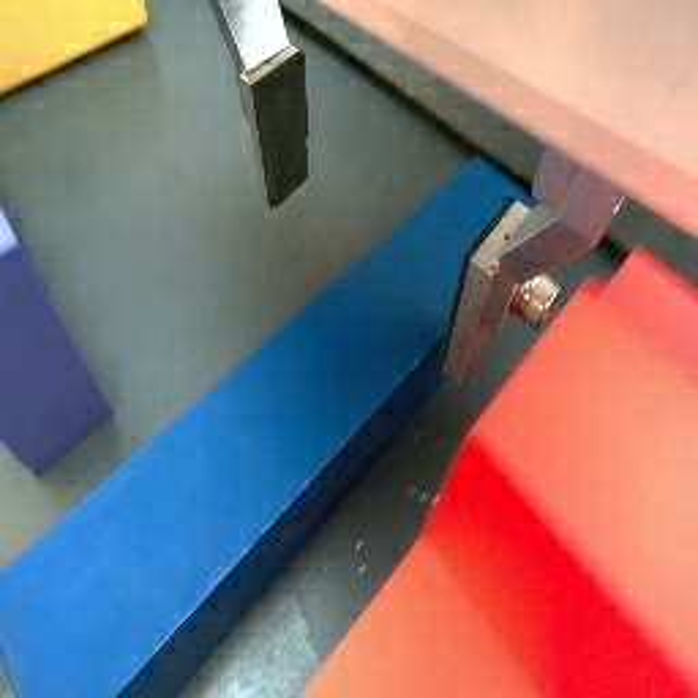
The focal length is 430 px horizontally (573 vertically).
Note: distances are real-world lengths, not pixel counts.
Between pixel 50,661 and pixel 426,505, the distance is 11.3 cm.
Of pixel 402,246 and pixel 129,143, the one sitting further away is pixel 129,143.
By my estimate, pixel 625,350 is 6.0 cm from the camera.
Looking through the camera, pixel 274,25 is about 15.4 cm away.
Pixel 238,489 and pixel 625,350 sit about 9.2 cm from each other.
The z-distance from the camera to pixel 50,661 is 9.5 cm.
